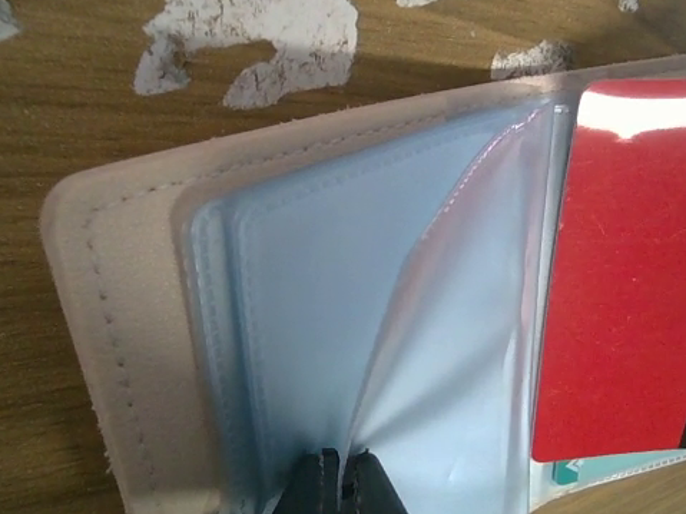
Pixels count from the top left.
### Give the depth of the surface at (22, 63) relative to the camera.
~6.4cm

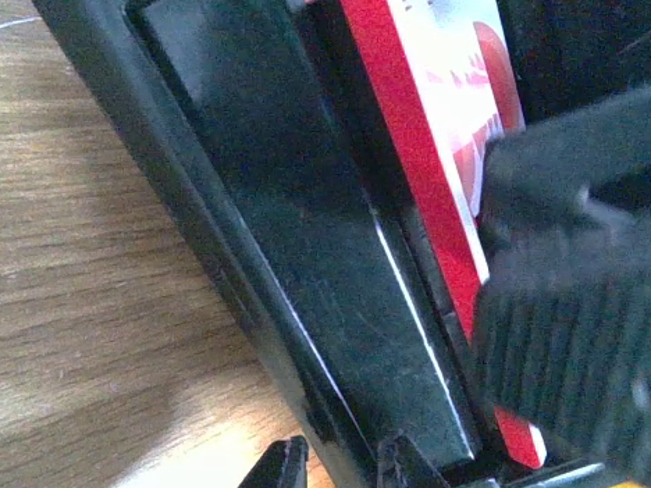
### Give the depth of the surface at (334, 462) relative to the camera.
~9.1cm

